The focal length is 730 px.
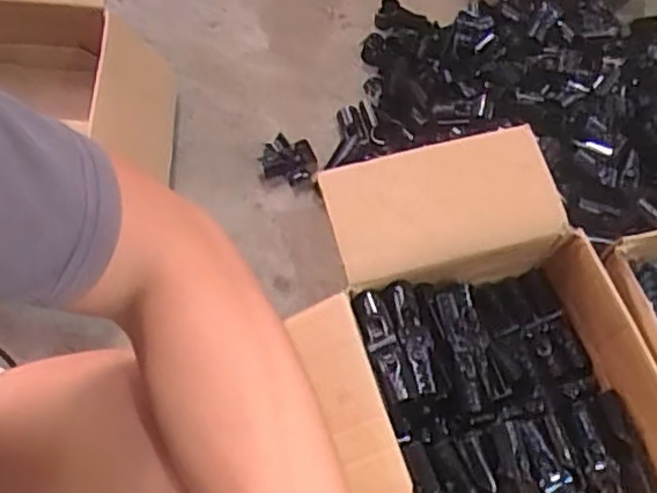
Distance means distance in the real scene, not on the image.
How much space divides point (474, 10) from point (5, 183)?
2.893 feet

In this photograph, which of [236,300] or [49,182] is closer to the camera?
[49,182]

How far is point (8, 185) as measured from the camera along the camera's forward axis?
0.31 m

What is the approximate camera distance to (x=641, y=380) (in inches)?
31.41

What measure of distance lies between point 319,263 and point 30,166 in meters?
0.63

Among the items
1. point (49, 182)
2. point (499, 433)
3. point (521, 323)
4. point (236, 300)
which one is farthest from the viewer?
point (521, 323)

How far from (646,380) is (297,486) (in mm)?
589

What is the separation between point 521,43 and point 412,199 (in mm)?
360

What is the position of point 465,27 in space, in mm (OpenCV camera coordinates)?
(193, -308, 1023)

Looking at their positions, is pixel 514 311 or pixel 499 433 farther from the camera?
pixel 514 311

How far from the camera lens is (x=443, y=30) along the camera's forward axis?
1.09 meters

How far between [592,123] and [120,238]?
0.77 metres

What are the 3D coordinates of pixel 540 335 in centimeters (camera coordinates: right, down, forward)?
(25.3, 10.6, 87.1)

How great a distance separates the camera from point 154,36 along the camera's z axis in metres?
1.03

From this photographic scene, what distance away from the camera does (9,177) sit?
0.31 meters

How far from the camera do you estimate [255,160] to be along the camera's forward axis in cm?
98.6

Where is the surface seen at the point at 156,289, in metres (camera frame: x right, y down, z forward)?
(-0.085, 0.021, 0.359)

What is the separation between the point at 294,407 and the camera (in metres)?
0.35

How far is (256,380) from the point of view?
350mm

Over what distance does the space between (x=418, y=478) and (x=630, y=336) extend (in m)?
0.29

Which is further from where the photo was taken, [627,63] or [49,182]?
[627,63]

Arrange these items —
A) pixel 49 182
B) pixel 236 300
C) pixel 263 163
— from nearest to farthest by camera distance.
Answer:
1. pixel 49 182
2. pixel 236 300
3. pixel 263 163

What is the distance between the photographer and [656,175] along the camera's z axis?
0.98 m
